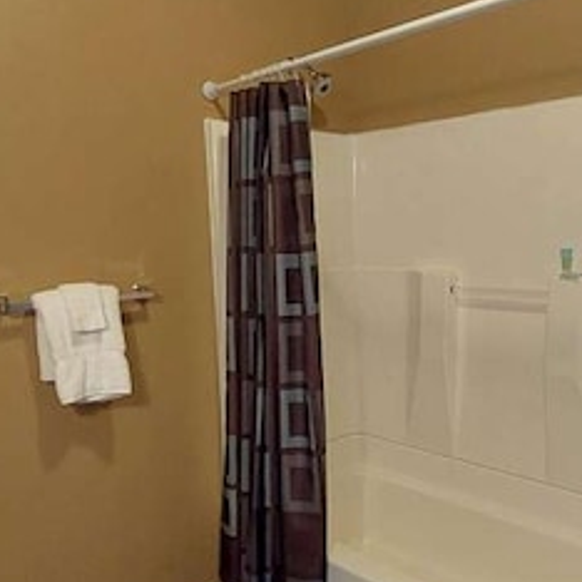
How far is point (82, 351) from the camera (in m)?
1.848
